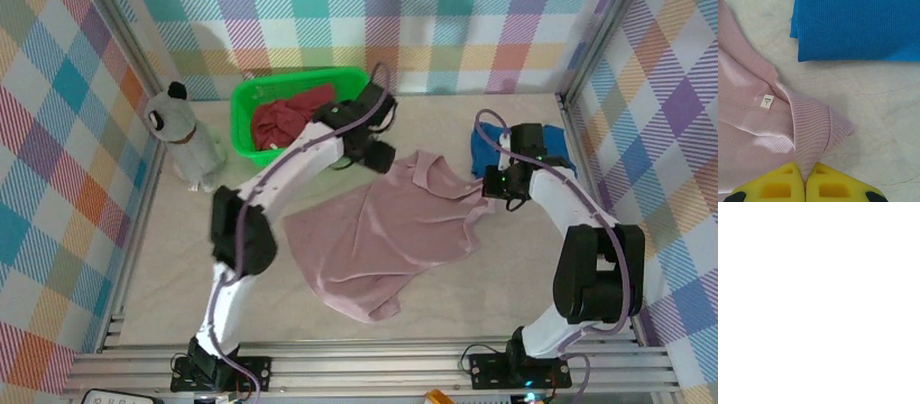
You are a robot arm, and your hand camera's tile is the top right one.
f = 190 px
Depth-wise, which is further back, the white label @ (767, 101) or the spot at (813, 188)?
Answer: The white label @ (767, 101)
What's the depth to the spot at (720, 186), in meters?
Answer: 0.169 meters
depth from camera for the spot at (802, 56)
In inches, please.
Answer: 6.2 inches
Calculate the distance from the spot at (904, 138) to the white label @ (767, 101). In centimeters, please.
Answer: 12.9 centimeters
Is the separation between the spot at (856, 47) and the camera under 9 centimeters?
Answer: Nope
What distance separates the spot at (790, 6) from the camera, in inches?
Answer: 7.3 inches
